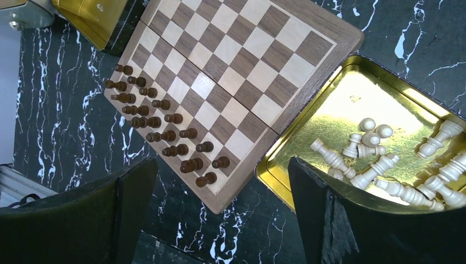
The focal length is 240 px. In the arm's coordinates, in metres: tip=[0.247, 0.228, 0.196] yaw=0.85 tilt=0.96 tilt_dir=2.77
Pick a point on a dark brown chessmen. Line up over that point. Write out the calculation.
Dark brown chessmen: at (207, 179)
Where the gripper would land: (284, 148)
Offset right in the image ≈ -0.093 m
Offset up in the image ≈ -0.041 m
Image right, in the arm's axes = (cos(yaw), sin(yaw)) = (cos(0.85), sin(0.85)) = (0.660, 0.751)
Image up, in the arm's axes = (-sin(yaw), cos(yaw)) = (-0.751, 0.660)
Move = offset right * image right + offset up * image up = -0.093 * (0.660, 0.751) + (-0.041) * (-0.751, 0.660) = (-0.031, -0.097) m
Goal = tip + move = (0.247, 0.228) + (-0.031, -0.097) = (0.216, 0.131) m
Distance to move = sqrt((-0.031)^2 + (-0.097)^2) = 0.102 m
Lined up already (within 0.02 m)? 0.102 >= 0.02, so no
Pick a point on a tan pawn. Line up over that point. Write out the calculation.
Tan pawn: at (332, 159)
Where the gripper would land: (284, 148)
Offset right in the image ≈ 0.058 m
Offset up in the image ≈ -0.012 m
Image right, in the arm's axes = (cos(yaw), sin(yaw)) = (cos(0.85), sin(0.85)) = (0.660, 0.751)
Image up, in the arm's axes = (-sin(yaw), cos(yaw)) = (-0.751, 0.660)
Move = offset right * image right + offset up * image up = 0.058 * (0.660, 0.751) + (-0.012) * (-0.751, 0.660) = (0.047, 0.036) m
Goal = tip + move = (0.247, 0.228) + (0.047, 0.036) = (0.294, 0.264) m
Distance to move = sqrt(0.047^2 + 0.036^2) = 0.059 m
Lined up already (within 0.02 m)? 0.059 >= 0.02, so no
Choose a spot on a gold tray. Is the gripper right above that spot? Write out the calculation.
Gold tray: at (363, 93)
Where the gripper would land: (284, 148)
Offset right in the image ≈ 0.091 m
Offset up in the image ≈ 0.064 m
Image right, in the arm's axes = (cos(yaw), sin(yaw)) = (cos(0.85), sin(0.85)) = (0.660, 0.751)
Image up, in the arm's axes = (-sin(yaw), cos(yaw)) = (-0.751, 0.660)
Move = offset right * image right + offset up * image up = 0.091 * (0.660, 0.751) + 0.064 * (-0.751, 0.660) = (0.012, 0.111) m
Goal = tip + move = (0.247, 0.228) + (0.012, 0.111) = (0.259, 0.339) m
Distance to move = sqrt(0.012^2 + 0.111^2) = 0.112 m
Lined up (within 0.02 m)? 0.112 >= 0.02, so no
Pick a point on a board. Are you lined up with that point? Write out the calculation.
Board: at (230, 57)
Where the gripper would land: (284, 148)
Offset right in the image ≈ -0.065 m
Offset up in the image ≈ 0.119 m
Image right, in the arm's axes = (cos(yaw), sin(yaw)) = (cos(0.85), sin(0.85)) = (0.660, 0.751)
Image up, in the arm's axes = (-sin(yaw), cos(yaw)) = (-0.751, 0.660)
Move = offset right * image right + offset up * image up = -0.065 * (0.660, 0.751) + 0.119 * (-0.751, 0.660) = (-0.132, 0.030) m
Goal = tip + move = (0.247, 0.228) + (-0.132, 0.030) = (0.115, 0.258) m
Distance to move = sqrt((-0.132)^2 + 0.030^2) = 0.135 m
Lined up (within 0.02 m)? 0.135 >= 0.02, so no
